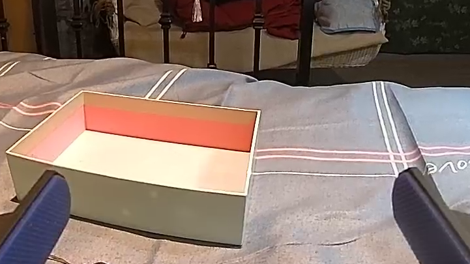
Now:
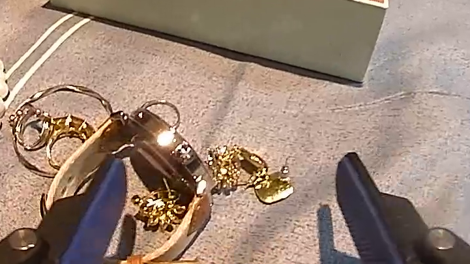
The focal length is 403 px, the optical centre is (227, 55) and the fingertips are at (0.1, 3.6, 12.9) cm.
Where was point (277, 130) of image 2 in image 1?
out of view
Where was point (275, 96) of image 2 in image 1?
[182, 259]
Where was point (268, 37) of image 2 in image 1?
[175, 222]
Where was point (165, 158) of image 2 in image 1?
out of view
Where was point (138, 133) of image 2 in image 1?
out of view
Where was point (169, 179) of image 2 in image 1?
out of view
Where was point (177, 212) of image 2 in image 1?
out of view
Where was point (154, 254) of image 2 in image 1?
out of view
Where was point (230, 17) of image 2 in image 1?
[148, 210]
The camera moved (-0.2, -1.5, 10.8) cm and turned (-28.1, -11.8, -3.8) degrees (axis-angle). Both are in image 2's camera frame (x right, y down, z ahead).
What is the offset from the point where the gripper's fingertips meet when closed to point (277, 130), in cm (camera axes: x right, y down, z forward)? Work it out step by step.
Same point in image 1: out of view, so can't triangulate
Depth by eye ~ 17.2 cm
Right of the camera = (x - centre x) * depth / focal length = (277 - 227) * 17.2 / 403 = 2.1 cm
Down from the camera = (y - centre y) * depth / focal length = (130 - 55) * 17.2 / 403 = 3.2 cm
From the fingertips = (right, down, depth) - fingertips = (2.1, 3.2, 17.2) - (0.1, 3.6, 12.9) = (2.0, -0.4, 4.3) cm
Would the fingertips close on that exact spot? no
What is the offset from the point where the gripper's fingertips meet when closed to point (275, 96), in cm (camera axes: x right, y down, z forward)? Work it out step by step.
Same point in image 1: (182, 259)
Lens distortion: too large to triangulate
Depth by eye ~ 18.7 cm
Right of the camera = (x - centre x) * depth / focal length = (275 - 227) * 18.7 / 403 = 2.2 cm
Down from the camera = (y - centre y) * depth / focal length = (96 - 55) * 18.7 / 403 = 1.9 cm
From the fingertips = (right, down, depth) - fingertips = (2.2, 1.9, 18.7) - (0.1, 3.6, 12.9) = (2.1, -1.7, 5.8) cm
Would the fingertips close on that exact spot? no
